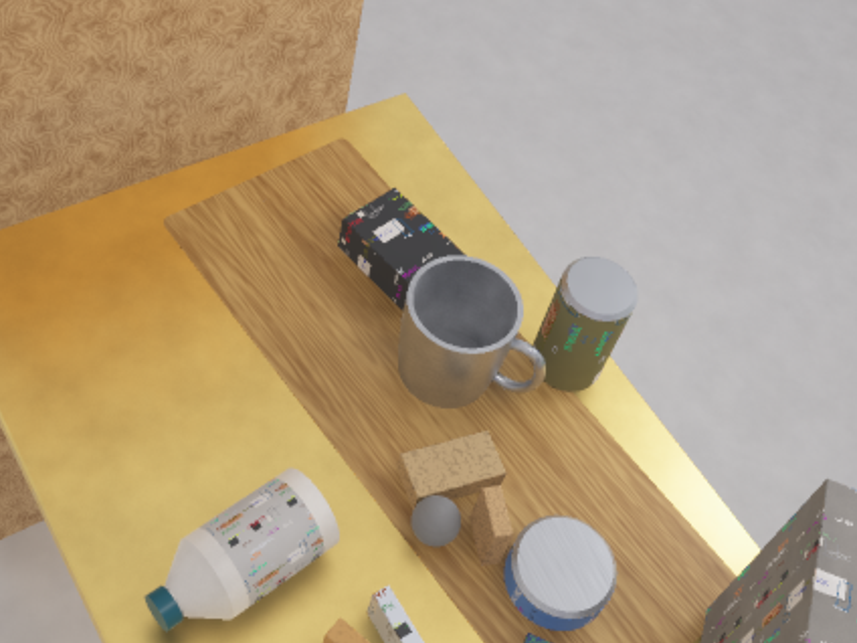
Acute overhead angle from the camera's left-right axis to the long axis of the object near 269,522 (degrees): 41
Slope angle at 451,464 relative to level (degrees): 0
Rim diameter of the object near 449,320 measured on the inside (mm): 88
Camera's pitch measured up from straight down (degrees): 35
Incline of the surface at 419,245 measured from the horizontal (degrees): 0
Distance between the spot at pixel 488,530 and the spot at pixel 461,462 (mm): 72
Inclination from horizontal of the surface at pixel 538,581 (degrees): 1
